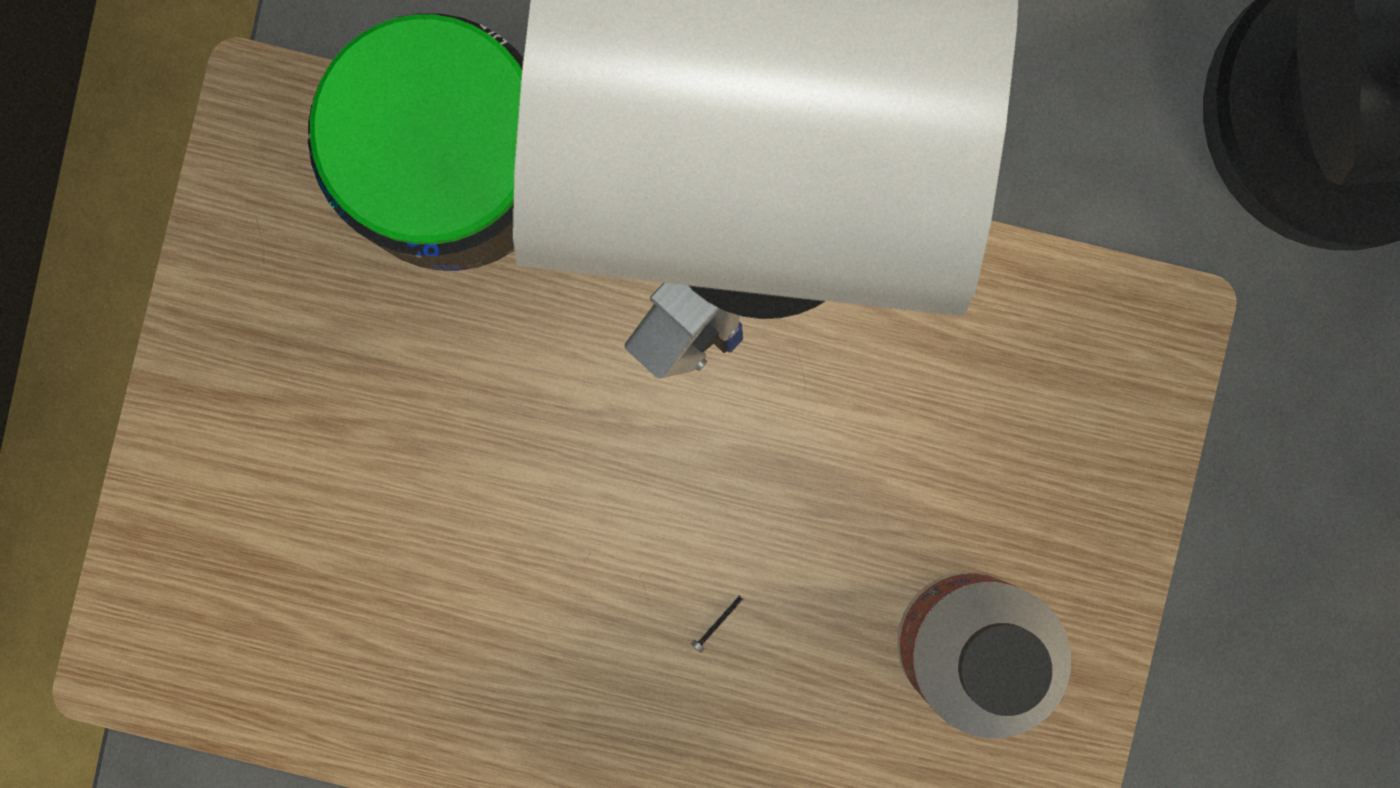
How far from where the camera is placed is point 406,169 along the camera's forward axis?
91.2 cm

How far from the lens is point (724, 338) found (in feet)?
2.875

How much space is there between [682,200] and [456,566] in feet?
1.385

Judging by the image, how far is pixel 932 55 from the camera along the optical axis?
0.604m

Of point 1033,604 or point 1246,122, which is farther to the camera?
point 1246,122

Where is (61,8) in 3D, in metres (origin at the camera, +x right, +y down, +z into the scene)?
(-0.449, -0.271, 1.879)

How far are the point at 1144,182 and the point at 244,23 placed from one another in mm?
1093

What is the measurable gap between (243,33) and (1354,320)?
1.141m

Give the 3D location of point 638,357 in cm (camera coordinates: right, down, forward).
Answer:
(-1.9, -1.1, 83.0)

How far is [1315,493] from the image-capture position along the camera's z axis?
101.6 cm

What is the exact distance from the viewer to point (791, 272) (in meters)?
0.633

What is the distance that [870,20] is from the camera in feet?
1.982

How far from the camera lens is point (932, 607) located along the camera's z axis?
93.6 cm

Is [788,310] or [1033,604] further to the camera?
[1033,604]

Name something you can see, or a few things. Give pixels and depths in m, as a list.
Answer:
- jar (422, 139): 0.912 m

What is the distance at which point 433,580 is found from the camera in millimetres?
1014

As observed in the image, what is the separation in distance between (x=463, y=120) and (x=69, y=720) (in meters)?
1.161

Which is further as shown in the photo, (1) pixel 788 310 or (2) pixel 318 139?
(2) pixel 318 139
